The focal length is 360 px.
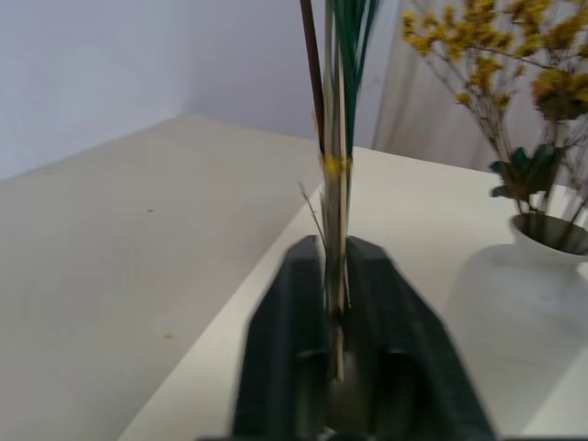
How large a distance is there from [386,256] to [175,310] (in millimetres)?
272

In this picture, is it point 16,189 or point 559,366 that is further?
point 16,189

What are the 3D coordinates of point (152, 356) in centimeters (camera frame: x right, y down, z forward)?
(-10.7, 10.2, 27.1)

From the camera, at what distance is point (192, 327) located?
11.77 inches

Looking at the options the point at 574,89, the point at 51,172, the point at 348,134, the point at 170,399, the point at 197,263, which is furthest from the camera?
the point at 51,172

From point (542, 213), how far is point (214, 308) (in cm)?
25.4

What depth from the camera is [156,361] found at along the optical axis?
0.268m

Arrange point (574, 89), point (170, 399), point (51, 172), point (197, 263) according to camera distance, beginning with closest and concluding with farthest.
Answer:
point (574, 89), point (170, 399), point (197, 263), point (51, 172)

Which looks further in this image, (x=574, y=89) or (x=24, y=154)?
(x=24, y=154)

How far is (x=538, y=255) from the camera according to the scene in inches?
7.68

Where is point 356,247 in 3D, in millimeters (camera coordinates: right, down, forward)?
(14, 6, 83)

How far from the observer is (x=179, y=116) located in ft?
2.486

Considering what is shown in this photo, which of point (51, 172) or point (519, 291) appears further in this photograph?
point (51, 172)

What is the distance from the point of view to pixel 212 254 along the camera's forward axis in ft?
1.262

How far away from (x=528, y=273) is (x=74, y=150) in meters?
0.584

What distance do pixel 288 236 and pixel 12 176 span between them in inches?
15.97

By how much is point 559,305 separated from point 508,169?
3.07 inches

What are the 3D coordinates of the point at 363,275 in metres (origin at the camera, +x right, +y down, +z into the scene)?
(0.014, 0.011, 0.075)

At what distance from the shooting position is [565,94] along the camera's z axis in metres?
0.185

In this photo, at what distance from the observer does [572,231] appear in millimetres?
204

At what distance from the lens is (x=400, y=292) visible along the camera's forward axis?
73 millimetres

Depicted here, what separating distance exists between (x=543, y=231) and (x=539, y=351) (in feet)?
0.219

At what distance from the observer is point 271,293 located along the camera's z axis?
2.82 inches
